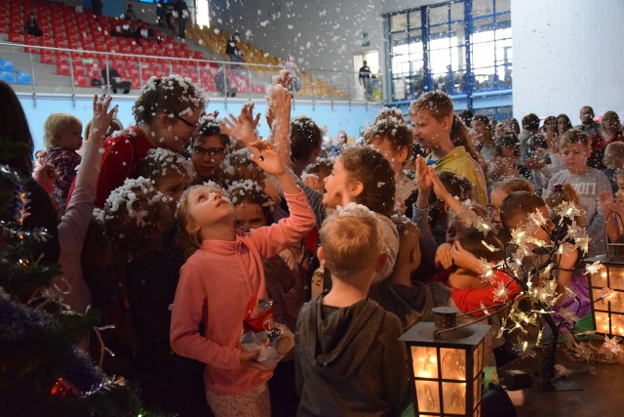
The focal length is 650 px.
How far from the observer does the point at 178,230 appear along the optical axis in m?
2.15

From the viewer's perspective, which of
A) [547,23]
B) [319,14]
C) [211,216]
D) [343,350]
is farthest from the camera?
[319,14]

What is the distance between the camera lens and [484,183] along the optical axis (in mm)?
3154

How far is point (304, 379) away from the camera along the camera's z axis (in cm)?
175

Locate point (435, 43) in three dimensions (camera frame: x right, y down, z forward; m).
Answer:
(3.43, -4.58, 18.20)

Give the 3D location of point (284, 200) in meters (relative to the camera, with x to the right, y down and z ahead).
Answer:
(-0.12, -0.03, 2.90)

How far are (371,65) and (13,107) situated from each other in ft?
57.6

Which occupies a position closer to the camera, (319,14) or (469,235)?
(469,235)

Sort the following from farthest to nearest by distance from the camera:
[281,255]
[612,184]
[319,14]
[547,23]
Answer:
1. [319,14]
2. [547,23]
3. [612,184]
4. [281,255]

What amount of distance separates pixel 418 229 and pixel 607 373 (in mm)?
758

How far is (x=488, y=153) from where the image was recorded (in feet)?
19.5

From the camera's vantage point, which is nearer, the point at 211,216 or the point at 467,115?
the point at 211,216

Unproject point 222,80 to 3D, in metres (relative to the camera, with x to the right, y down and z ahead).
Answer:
(-1.65, -2.37, 12.14)

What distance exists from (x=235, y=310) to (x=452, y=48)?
56.0 feet

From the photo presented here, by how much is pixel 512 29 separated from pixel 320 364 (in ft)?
34.1

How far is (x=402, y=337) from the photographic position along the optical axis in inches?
57.9

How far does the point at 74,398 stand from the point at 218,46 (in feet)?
53.4

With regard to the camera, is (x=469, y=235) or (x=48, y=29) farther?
(x=48, y=29)

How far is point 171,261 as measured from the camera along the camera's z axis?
211 cm

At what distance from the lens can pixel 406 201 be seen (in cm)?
283

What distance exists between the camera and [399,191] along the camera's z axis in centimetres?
283

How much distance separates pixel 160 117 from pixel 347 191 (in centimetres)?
80

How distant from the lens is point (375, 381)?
1.70 m
